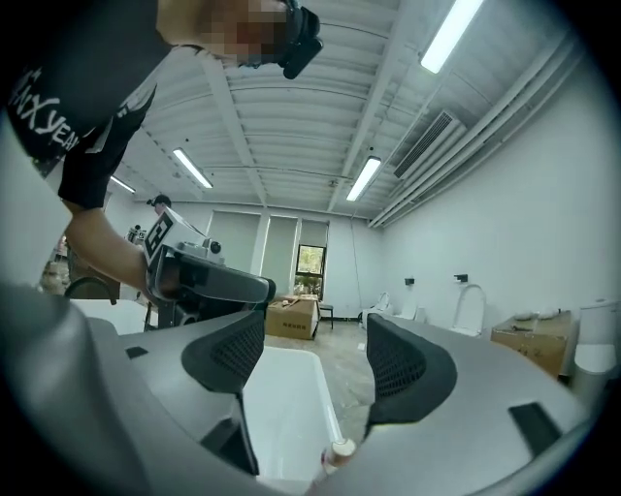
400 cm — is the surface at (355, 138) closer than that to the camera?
Yes.
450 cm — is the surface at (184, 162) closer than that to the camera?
Yes.
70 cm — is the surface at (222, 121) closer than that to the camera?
No.
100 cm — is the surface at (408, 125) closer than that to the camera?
No.
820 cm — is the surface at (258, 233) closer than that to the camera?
Yes.
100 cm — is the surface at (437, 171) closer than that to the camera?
No.
